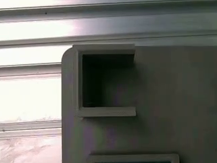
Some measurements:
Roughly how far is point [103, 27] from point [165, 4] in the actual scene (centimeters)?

approximately 4.7 centimeters

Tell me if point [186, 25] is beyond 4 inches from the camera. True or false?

true

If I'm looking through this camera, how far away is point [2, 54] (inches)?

approximately 7.6 inches

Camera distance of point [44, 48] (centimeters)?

approximately 19.2 centimeters

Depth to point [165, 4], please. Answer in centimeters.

approximately 19.3 centimeters

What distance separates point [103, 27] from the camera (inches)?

approximately 7.6 inches

